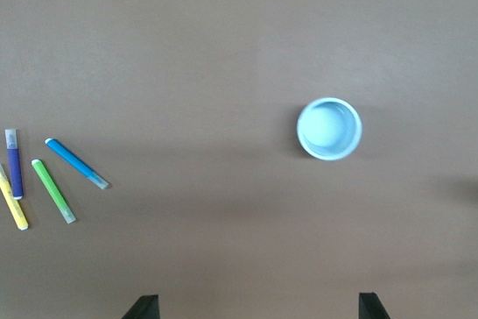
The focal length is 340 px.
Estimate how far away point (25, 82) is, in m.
0.593
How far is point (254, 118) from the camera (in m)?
0.583
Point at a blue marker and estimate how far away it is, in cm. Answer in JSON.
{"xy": [14, 166], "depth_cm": 61.2}
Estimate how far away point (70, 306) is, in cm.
68.4
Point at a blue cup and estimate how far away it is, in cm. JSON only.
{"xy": [329, 124], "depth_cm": 55.0}
